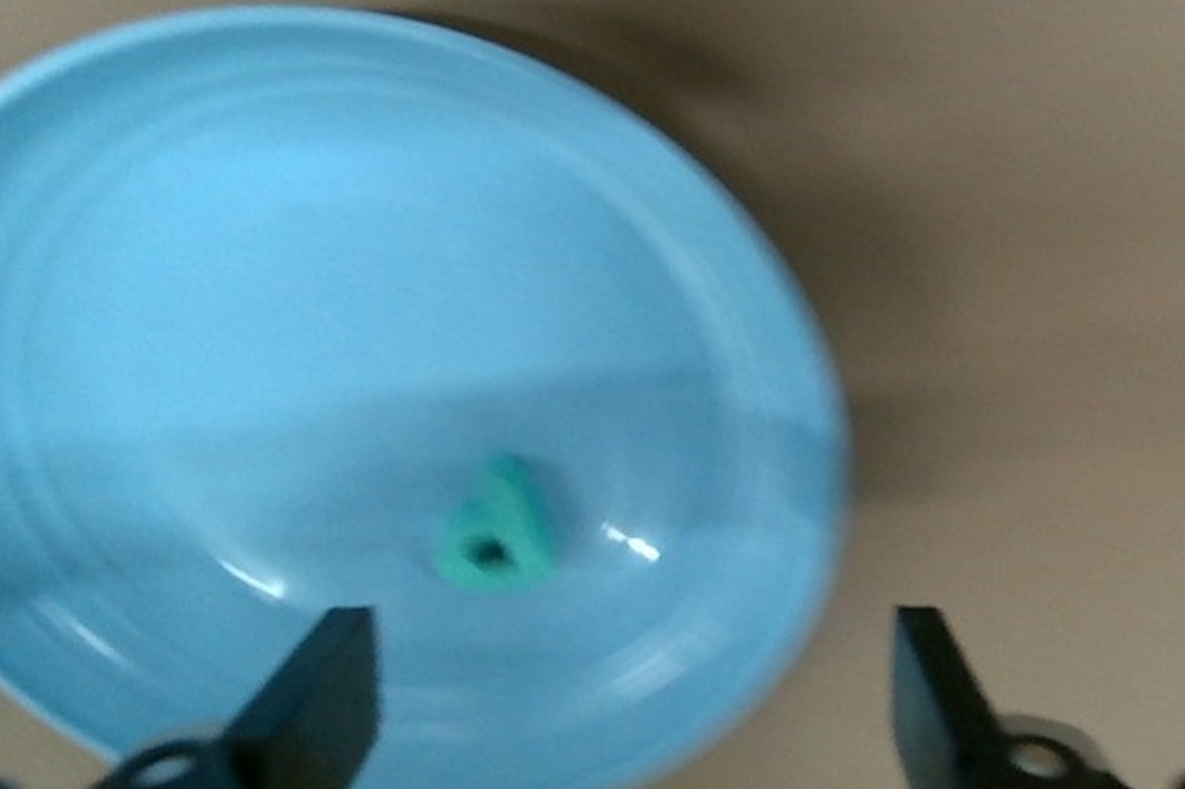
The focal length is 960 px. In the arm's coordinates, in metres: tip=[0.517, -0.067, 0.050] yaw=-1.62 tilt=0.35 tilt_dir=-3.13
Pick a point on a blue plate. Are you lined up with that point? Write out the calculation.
Blue plate: pixel (256, 279)
Where the gripper would land: (644, 439)
Gap right in the picture ≈ -0.079 m
Gap up in the picture ≈ 0.041 m
Picture right, in the arm's axes = (cos(yaw), sin(yaw)) = (cos(-1.62), sin(-1.62)) = (-0.049, -0.999)
Picture up, in the arm's axes = (-sin(yaw), cos(yaw)) = (0.999, -0.049)
Move = gap right * picture right + gap up * picture up = -0.079 * (-0.049, -0.999) + 0.041 * (0.999, -0.049) = (0.045, 0.077) m
Goal = tip + move = (0.517, -0.067) + (0.045, 0.077) = (0.562, 0.010) m
Distance to move = sqrt(0.045^2 + 0.077^2) = 0.089 m
Lined up (within 0.02 m)? 0.089 >= 0.02, so no
